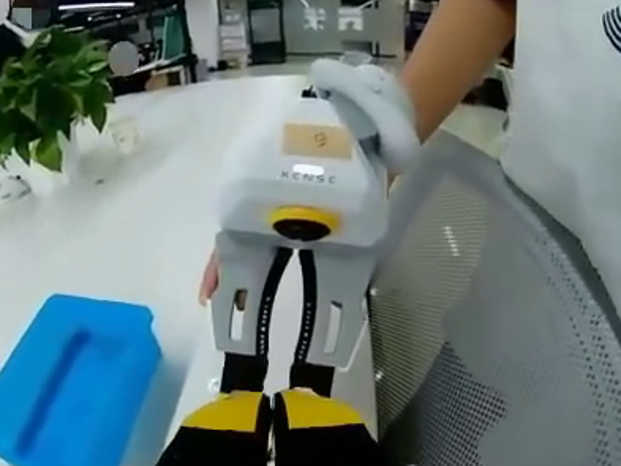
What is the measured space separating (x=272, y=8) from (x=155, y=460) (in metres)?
6.518

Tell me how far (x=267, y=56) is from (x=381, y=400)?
20.981 feet

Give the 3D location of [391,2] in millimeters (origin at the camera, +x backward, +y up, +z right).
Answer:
(-4801, 4088, 1571)

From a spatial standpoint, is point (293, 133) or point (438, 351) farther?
point (438, 351)

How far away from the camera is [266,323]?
0.166m

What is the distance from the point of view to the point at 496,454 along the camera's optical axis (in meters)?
0.172

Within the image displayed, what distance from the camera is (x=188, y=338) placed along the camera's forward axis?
0.282 metres

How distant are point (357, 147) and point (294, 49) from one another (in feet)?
20.750

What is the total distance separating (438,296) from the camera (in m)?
0.292

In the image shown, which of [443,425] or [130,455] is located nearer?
[130,455]

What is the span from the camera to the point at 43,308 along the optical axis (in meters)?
0.226

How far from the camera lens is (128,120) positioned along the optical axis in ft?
2.221

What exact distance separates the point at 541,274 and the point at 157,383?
0.312 meters

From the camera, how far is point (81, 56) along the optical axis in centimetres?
44.1

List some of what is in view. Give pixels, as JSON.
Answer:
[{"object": "grey mesh chair", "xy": [514, 383]}]

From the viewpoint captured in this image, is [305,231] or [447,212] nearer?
[305,231]

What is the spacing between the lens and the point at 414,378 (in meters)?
0.268

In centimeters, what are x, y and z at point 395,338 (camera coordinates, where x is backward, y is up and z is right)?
(-30.8, -10.2, 8.5)
